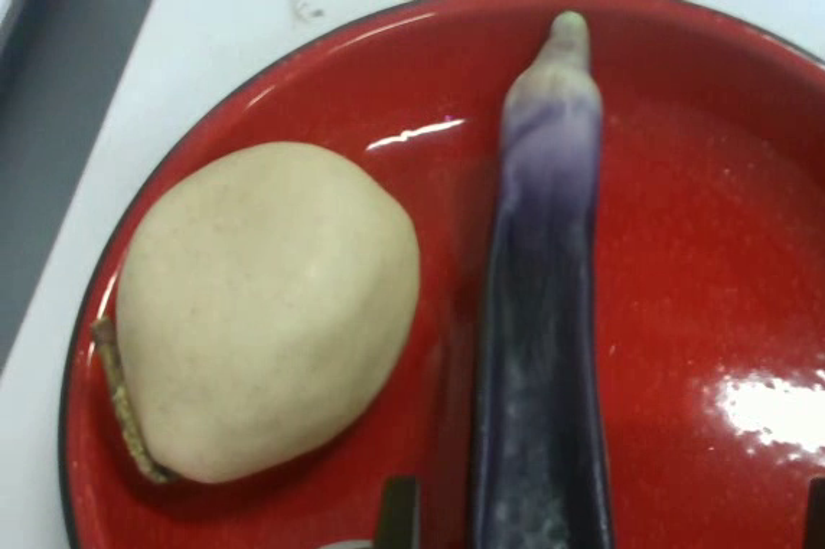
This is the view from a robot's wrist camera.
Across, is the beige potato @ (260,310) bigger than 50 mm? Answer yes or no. yes
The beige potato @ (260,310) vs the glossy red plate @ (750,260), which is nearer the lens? the beige potato
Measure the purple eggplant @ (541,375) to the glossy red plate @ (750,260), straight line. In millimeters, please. 85 mm
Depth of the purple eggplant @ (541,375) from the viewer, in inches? 8.7 in
